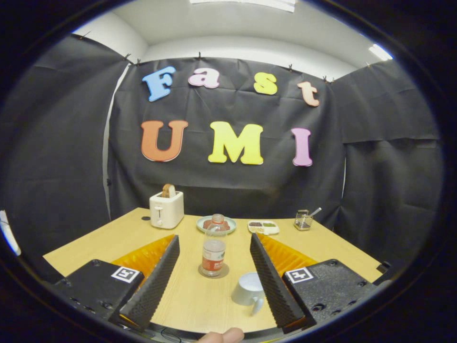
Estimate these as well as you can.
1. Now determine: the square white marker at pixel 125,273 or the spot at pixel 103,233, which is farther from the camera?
the spot at pixel 103,233
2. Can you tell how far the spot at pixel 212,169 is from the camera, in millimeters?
958 millimeters
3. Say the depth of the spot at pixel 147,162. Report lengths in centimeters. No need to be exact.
92 centimeters
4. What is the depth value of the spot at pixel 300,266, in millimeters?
79 millimeters
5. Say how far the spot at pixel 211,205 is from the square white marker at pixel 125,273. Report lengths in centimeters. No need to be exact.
91 centimeters
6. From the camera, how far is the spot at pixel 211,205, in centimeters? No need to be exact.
94 centimeters
